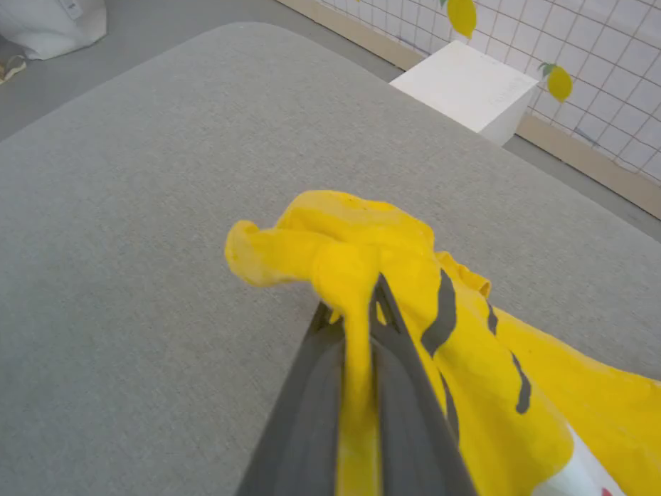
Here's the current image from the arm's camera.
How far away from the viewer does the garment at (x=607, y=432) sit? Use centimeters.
17.2 cm
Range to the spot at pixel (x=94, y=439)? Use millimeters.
216 mm
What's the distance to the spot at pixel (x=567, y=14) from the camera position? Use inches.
22.7 in
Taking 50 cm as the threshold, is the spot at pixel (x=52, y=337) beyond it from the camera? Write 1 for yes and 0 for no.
0
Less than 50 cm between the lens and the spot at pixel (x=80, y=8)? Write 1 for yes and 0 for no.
0
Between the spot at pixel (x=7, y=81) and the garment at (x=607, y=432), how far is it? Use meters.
1.610 m
